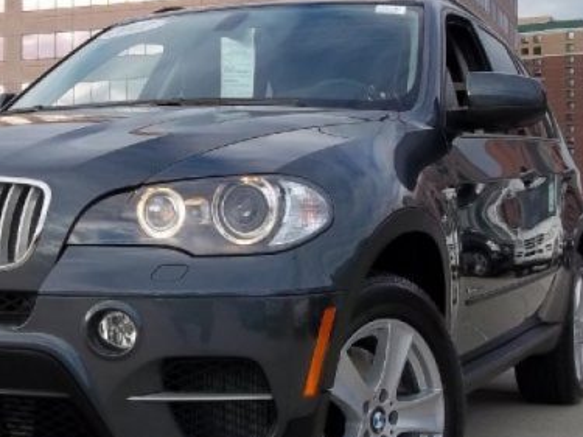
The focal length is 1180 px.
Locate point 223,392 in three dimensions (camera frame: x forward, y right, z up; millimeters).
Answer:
(2754, -160, -406)

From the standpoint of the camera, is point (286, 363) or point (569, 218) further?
point (569, 218)

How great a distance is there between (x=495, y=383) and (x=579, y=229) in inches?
40.3

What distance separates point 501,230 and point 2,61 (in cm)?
6229

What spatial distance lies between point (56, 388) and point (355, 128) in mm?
1181

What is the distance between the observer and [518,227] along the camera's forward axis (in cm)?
472

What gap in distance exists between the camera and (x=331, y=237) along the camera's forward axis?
9.50 feet

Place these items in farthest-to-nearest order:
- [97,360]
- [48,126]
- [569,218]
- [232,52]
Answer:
[569,218] > [232,52] > [48,126] > [97,360]

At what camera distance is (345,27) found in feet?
14.3

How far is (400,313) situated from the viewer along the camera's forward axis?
3.19 m

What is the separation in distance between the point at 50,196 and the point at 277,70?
4.92 feet

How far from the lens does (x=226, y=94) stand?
13.3 feet

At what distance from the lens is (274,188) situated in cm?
286

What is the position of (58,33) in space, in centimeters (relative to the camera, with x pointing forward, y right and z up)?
(6264, -1255, 999)

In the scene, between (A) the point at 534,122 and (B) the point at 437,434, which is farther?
(A) the point at 534,122

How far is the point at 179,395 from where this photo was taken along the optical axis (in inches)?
108

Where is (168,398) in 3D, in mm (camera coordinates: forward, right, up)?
(2721, -284, -418)

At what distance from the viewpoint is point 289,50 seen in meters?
4.26

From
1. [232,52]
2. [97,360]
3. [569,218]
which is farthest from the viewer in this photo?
[569,218]

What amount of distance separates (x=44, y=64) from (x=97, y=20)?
3.86 meters

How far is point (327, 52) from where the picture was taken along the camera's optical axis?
13.9ft

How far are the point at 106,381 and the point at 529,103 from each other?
1.95 meters

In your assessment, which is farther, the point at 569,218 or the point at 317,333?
the point at 569,218
